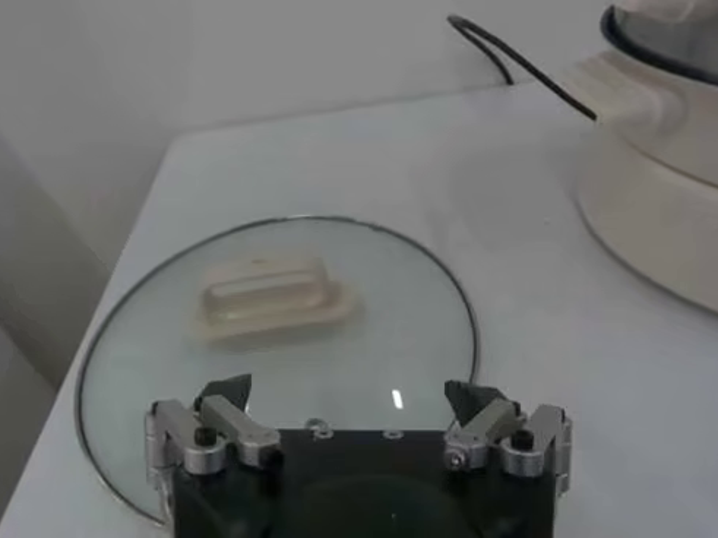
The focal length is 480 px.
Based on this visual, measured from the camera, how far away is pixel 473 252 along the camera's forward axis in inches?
15.18

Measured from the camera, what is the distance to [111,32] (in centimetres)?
51.9

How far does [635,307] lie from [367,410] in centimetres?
19.2

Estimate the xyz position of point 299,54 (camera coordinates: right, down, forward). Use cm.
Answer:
(-7.2, -25.4, 56.8)

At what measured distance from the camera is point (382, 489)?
0.132 m

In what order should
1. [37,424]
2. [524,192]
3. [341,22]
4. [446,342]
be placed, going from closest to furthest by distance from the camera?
[446,342]
[524,192]
[341,22]
[37,424]

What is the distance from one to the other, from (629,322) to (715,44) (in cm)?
16.1

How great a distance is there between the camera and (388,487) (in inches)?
5.23

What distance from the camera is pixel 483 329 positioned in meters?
0.326

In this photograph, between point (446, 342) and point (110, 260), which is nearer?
point (446, 342)

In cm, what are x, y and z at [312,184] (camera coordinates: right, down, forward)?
(-4.8, -8.5, 48.4)

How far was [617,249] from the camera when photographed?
35.1 centimetres

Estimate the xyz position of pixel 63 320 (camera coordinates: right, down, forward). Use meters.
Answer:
(-0.491, 0.086, 0.759)

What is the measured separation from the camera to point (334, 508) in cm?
12.4

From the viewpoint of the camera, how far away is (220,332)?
0.998 feet

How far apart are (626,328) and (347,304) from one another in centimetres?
17.8

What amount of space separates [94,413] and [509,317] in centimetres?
27.7

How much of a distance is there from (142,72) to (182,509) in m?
0.556

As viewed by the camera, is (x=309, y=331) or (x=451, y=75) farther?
(x=451, y=75)

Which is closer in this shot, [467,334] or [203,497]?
[203,497]

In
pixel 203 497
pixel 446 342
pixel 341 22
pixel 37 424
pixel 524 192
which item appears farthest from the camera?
pixel 37 424

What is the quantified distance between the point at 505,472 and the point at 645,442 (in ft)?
0.521

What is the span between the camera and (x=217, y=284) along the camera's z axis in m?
0.298
